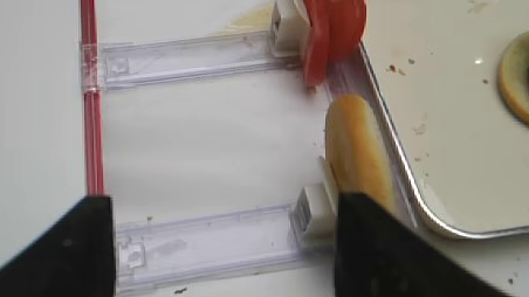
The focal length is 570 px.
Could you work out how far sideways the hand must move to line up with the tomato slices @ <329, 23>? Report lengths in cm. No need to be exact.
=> 6 centimeters to the right.
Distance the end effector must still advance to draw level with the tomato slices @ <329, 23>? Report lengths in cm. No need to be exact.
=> Approx. 22 centimeters.
